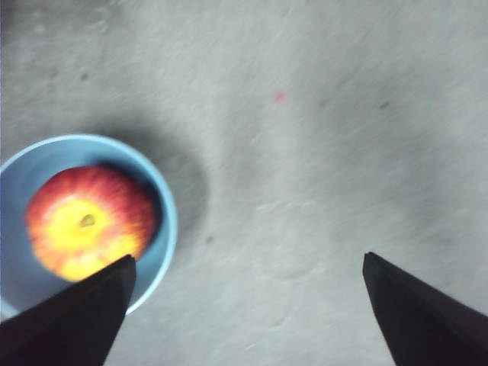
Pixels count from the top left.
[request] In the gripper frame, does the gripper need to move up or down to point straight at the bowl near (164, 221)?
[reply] down
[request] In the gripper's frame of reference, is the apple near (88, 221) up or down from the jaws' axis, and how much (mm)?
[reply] down by 23 millimeters
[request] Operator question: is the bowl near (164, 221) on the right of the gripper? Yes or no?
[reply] no
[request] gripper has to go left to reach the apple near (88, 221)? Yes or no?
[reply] yes
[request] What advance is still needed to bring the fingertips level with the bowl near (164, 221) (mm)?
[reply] about 107 millimeters
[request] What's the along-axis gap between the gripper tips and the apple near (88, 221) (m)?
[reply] about 0.077 meters
